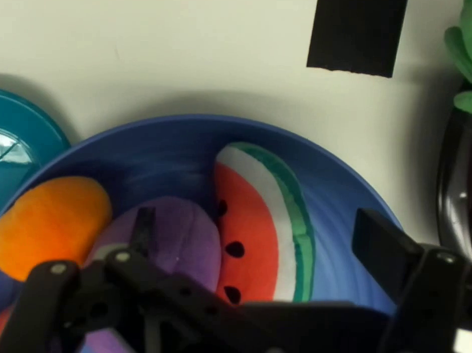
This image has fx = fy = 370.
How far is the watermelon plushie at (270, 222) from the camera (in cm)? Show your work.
Actual size ≈ 4.4 cm
Opposite edges: (219, 223), (310, 222)
Size in pixels = √((310 - 219)² + (223 - 222)²) = 91 px
Distance = focal length × actual size / size in pixels = 370 × 4.4 / 91 = 17.9 cm
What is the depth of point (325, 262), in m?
0.226
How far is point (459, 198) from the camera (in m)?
0.194
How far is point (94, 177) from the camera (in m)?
0.206
